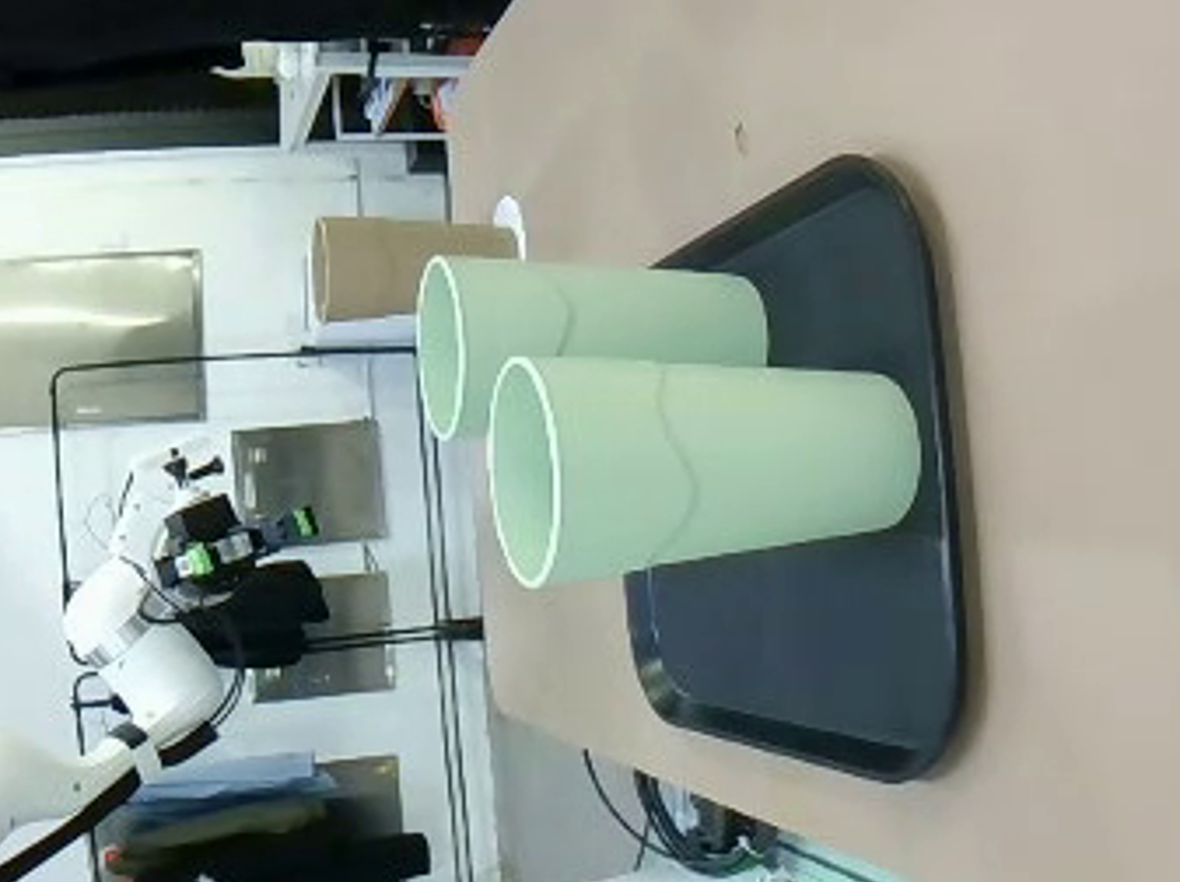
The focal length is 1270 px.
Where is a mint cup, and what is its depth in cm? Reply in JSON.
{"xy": [628, 463], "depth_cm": 44.5}
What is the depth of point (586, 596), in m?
0.898
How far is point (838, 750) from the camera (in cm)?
56.4
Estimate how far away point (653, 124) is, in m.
0.711
